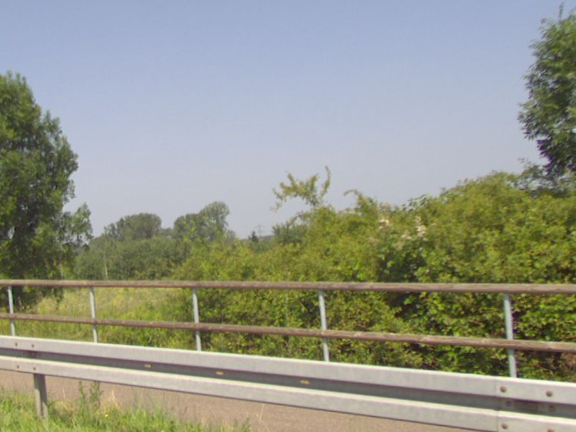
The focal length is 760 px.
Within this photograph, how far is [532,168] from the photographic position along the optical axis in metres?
10.6

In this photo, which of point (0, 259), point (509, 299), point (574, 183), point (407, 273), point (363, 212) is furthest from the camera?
point (0, 259)

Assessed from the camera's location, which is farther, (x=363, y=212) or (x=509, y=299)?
(x=363, y=212)

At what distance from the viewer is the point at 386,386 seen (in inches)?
358

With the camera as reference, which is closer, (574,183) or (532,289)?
(532,289)

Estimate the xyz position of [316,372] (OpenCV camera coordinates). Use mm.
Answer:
(331, 1959, 10020)

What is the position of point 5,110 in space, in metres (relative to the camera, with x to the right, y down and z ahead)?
(-6.56, -2.45, 16.93)

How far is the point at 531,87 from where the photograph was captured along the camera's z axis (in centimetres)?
1039

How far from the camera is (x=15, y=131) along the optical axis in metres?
17.0

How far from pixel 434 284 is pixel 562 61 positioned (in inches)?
115

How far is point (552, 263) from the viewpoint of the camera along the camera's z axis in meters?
9.08

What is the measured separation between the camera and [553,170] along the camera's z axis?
34.0 ft

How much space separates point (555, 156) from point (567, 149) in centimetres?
36

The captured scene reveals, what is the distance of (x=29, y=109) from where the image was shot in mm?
17559

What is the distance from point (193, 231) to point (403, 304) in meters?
3.47

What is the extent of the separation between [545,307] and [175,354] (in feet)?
16.6

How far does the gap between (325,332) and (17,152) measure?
9.65 meters

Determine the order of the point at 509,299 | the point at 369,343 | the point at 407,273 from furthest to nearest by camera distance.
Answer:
the point at 407,273, the point at 369,343, the point at 509,299

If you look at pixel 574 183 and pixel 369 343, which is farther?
pixel 574 183

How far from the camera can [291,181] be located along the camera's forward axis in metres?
12.4

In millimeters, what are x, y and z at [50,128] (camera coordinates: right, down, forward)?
(-5889, -2154, 18279)

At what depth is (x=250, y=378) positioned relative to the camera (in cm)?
981

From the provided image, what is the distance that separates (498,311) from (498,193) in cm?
136
